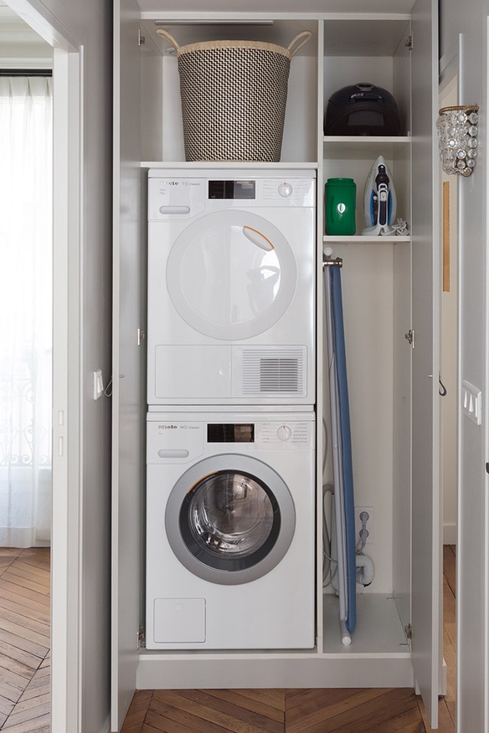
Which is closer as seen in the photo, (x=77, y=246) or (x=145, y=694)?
(x=77, y=246)

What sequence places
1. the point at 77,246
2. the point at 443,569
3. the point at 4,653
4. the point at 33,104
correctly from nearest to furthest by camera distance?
the point at 77,246 < the point at 443,569 < the point at 4,653 < the point at 33,104

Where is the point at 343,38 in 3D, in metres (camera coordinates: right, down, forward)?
(0.38, -1.25, 2.80)

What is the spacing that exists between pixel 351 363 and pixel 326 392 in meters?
0.16

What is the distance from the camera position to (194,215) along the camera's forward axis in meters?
2.66

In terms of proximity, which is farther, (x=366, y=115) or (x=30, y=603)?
(x=30, y=603)

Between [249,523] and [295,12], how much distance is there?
1858 millimetres

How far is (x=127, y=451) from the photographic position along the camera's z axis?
8.29 feet

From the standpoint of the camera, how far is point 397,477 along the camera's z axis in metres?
3.08

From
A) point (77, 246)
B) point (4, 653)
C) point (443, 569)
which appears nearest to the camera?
point (77, 246)

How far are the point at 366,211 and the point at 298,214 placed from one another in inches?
13.1

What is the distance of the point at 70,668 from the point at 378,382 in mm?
1680

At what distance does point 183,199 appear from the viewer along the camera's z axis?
8.71 ft

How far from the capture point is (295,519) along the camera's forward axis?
2719 millimetres

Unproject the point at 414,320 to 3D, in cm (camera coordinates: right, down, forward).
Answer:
(60, -16, 262)

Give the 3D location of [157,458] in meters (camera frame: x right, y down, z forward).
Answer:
(-0.31, 0.33, 2.72)

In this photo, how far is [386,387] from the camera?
3162 millimetres

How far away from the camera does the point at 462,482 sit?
2.07 meters

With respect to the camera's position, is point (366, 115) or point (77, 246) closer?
point (77, 246)

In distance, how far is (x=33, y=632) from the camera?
320 centimetres

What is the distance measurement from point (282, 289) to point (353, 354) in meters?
0.63

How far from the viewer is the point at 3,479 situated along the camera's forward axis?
3963 mm

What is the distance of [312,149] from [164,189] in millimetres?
721
